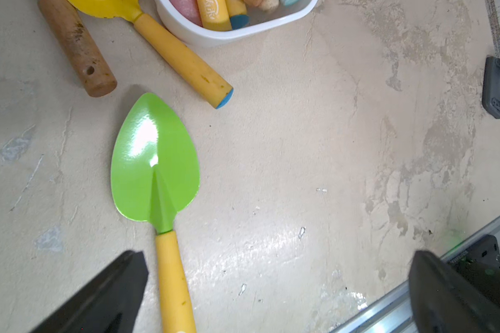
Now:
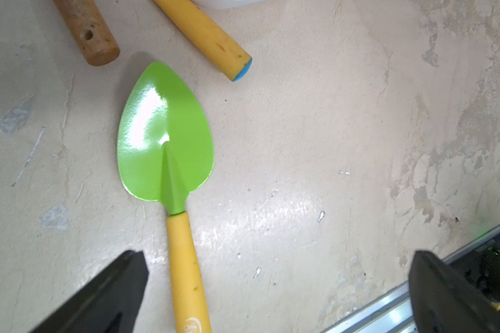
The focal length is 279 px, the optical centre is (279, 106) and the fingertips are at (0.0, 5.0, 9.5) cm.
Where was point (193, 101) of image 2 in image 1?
[180, 127]
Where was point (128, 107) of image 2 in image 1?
[121, 134]
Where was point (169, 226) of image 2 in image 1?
[158, 244]
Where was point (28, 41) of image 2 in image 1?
[32, 77]
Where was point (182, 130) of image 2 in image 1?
[170, 153]
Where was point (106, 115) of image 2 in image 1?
[101, 142]
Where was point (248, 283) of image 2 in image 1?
[234, 301]
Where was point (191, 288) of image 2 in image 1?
[180, 303]
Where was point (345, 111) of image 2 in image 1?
[320, 133]
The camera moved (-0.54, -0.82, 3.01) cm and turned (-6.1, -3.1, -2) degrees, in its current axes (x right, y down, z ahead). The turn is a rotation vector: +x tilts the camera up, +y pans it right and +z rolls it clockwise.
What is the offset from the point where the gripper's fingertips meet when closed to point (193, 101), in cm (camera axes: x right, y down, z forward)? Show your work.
Match in image 1: (180, 127)
Lens distortion: small
Without the rotation = (180, 127) rotated by (6.1, 3.1, 2) degrees = (197, 94)
Disparity in y = 94 − 101 = -7 px, too small to triangulate
Depth by eye ≈ 22.5 cm
Right of the camera = (x − centre x) × depth ÷ focal length = (193 − 279) × 22.5 ÷ 279 = -6.9 cm
Down from the camera = (y − centre y) × depth ÷ focal length = (101 − 106) × 22.5 ÷ 279 = -0.4 cm
Offset = (right, down, depth) − fingertips = (-6.9, -0.4, 22.5) − (0.0, 5.0, 9.5) = (-6.9, -5.4, 13.0) cm
Between the fingers? no
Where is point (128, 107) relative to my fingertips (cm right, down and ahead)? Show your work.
Match in image 1: (121, 134)
Lens distortion: small
Without the rotation = (121, 134) rotated by (6.1, 3.1, 2) degrees = (141, 99)
Disparity in x = 141 − 128 = 13 px
Pixels from centre = 141 − 279 = -138 px
Depth = (focal length × move right − pixels from centre × move ahead) ÷ disparity = (279 × (-0.54) − (-138) × 3.01) ÷ 13 = (-150.66 − (-415.38)) ÷ 13 = 264.72 ÷ 13 = 20.4 cm
Right of the camera = (x − centre x) × depth ÷ focal length = (128 − 279) × 20.4 ÷ 279 = -11.0 cm
Down from the camera = (y − centre y) × depth ÷ focal length = (107 − 106) × 20.4 ÷ 279 = 0.1 cm
Offset = (right, down, depth) − fingertips = (-11.0, 0.1, 20.4) − (0.0, 5.0, 9.5) = (-11.0, -4.9, 10.9) cm
Between the fingers? no
